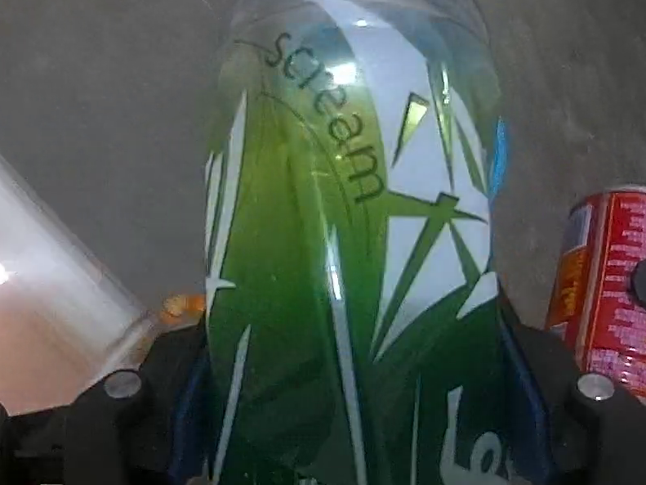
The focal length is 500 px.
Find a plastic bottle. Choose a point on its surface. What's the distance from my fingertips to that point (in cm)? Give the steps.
Where the fingertips would meet: pixel (351, 299), depth: about 13.1 cm
Plastic bottle: pixel (351, 240), depth: about 8.8 cm
Ahead = object depth - fingertip depth = 8.8 - 13.1 = -4.3 cm
Right of the fingertips: about 0.0 cm
Down from the fingertips: about -2.2 cm
Distance = sqrt(ahead^2 + right^2 + down^2) = sqrt((-4.3)^2 + 0.0^2 + (-2.2)^2) = 4.8 cm
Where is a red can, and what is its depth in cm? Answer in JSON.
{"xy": [625, 295], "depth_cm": 17.3}
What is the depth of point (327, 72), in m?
0.097
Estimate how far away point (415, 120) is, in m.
0.097
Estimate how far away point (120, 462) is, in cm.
6.2
